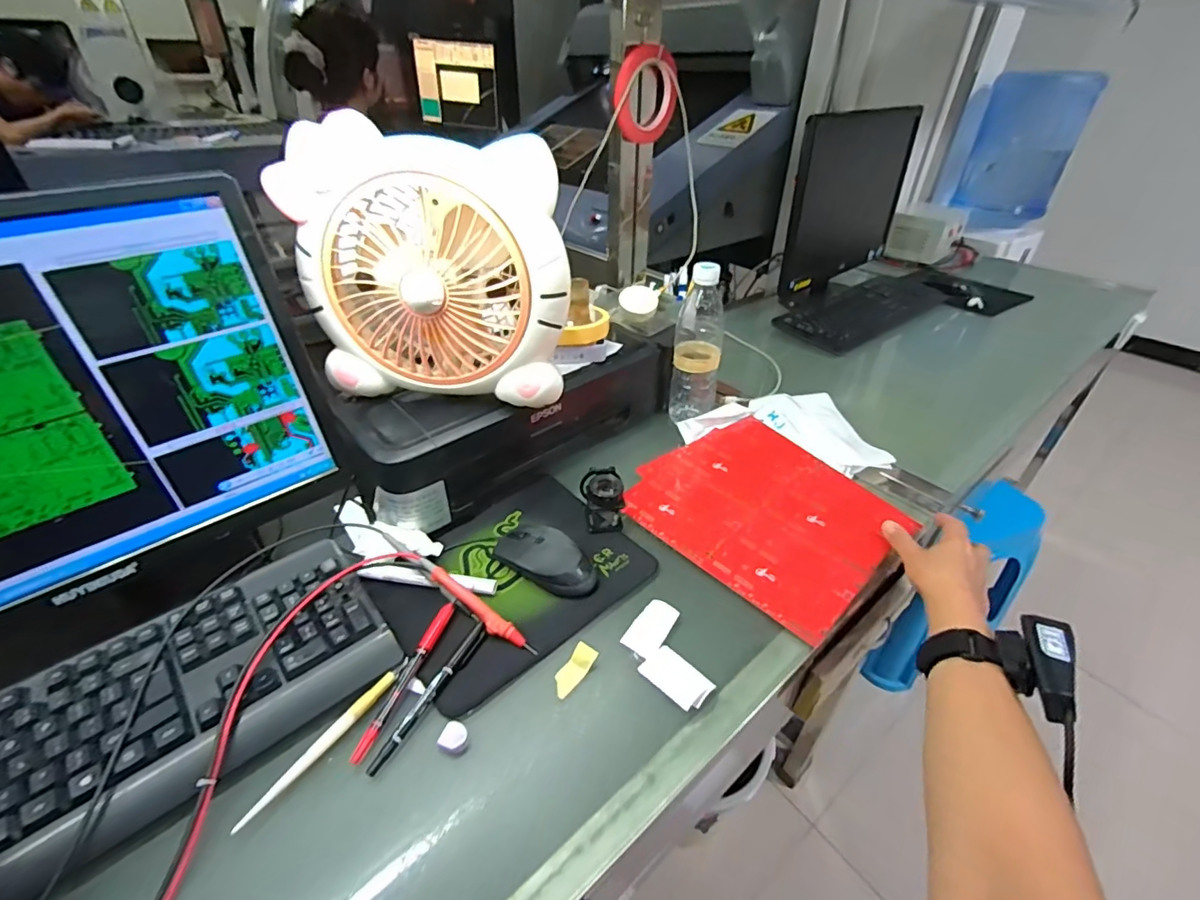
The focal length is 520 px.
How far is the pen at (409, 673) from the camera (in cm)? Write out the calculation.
Opposite edges: (452, 603), (351, 764)
Real span parallel to the image plane ~ 16.3 cm
Span in pixels = sqrt((452 - 351)**2 + (764 - 603)**2) = 190 px
Depth = focal length * real span / span in pixels = 520 * 16.3 / 190 = 44.6 cm
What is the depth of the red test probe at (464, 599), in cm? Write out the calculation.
Opposite edges: (414, 553), (533, 654)
Real span parallel to the image plane ~ 14.7 cm
Span in pixels = sqrt((533 - 414)**2 + (654 - 553)**2) = 156 px
Depth = focal length * real span / span in pixels = 520 * 14.7 / 156 = 49.0 cm
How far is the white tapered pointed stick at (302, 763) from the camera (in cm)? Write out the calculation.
Opposite edges: (232, 835), (395, 672)
Real span parallel to the image plane ~ 17.9 cm
Span in pixels = sqrt((395 - 232)**2 + (835 - 672)**2) = 231 px
Depth = focal length * real span / span in pixels = 520 * 17.9 / 231 = 40.3 cm
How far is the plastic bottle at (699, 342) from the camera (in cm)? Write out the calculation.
Opposite edges: (707, 261), (688, 419)
Real span parallel to the image plane ~ 22.0 cm
Span in pixels = sqrt((707 - 688)**2 + (419 - 261)**2) = 159 px
Depth = focal length * real span / span in pixels = 520 * 22.0 / 159 = 71.9 cm
